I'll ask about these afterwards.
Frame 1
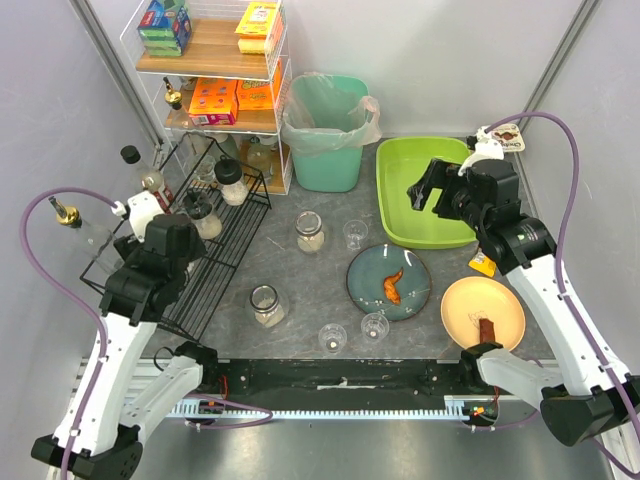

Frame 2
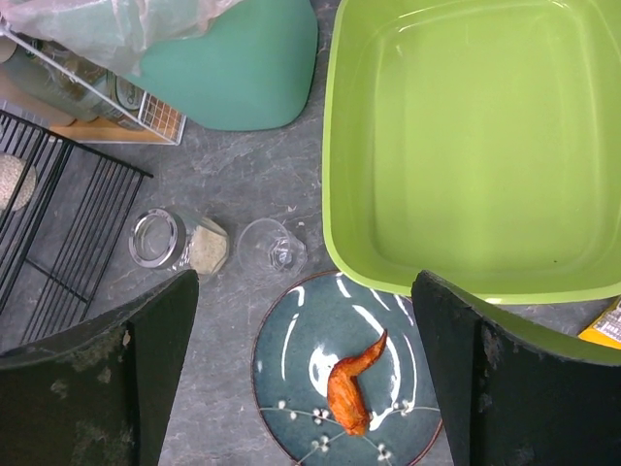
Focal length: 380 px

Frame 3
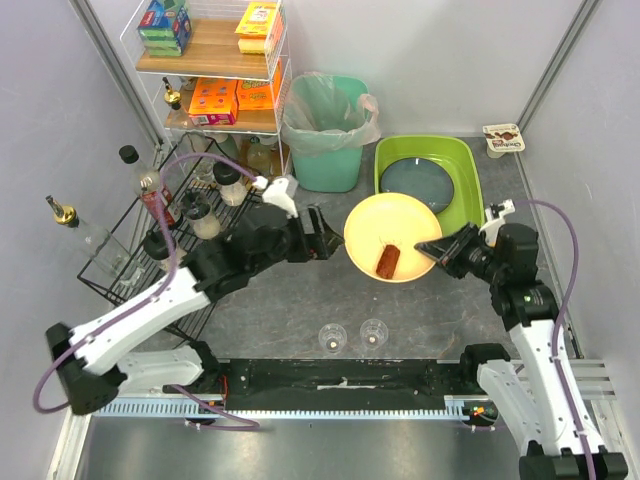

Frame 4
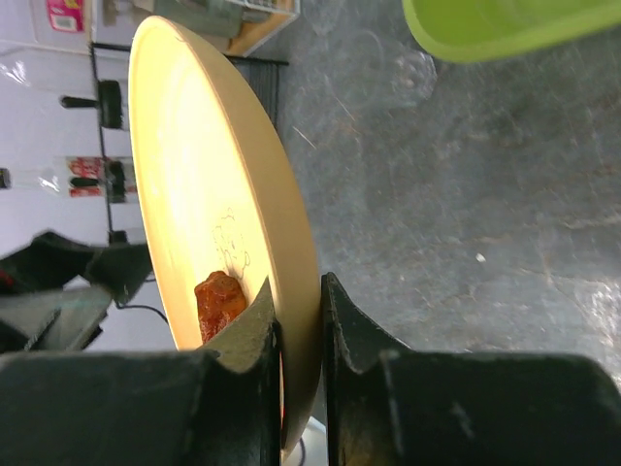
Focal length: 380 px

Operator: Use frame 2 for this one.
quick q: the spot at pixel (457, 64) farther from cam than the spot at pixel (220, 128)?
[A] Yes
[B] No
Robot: B
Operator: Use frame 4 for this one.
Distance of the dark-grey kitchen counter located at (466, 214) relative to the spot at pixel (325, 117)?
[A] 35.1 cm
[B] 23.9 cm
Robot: B
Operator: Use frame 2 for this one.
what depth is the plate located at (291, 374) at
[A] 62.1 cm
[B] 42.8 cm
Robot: B
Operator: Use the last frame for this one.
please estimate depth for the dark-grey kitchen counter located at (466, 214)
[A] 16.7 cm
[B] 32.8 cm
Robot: B
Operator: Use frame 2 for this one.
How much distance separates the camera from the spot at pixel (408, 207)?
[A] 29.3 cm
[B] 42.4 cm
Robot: B
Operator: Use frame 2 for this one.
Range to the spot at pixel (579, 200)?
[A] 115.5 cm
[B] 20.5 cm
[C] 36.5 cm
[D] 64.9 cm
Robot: C
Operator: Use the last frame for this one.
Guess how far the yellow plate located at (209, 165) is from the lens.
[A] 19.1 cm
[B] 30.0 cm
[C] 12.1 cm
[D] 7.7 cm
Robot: A
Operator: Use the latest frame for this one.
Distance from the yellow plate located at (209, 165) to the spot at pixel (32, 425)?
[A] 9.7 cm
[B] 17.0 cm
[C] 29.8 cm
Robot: B
